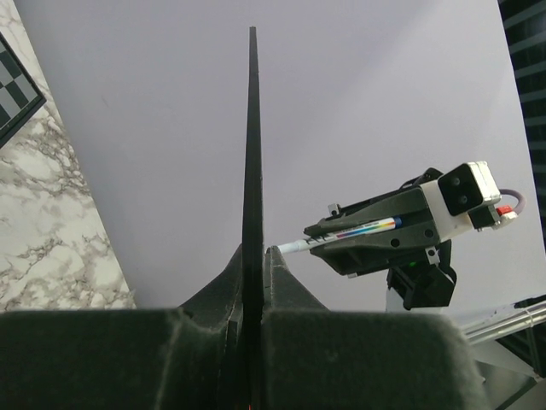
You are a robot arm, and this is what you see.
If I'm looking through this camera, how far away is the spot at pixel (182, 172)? About 28.5 inches.
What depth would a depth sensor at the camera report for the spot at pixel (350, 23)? It's about 27.7 inches away.
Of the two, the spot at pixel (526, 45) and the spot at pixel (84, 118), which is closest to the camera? That would be the spot at pixel (84, 118).
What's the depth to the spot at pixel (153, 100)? Approximately 27.6 inches.
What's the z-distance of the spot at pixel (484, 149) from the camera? About 29.7 inches from the camera.
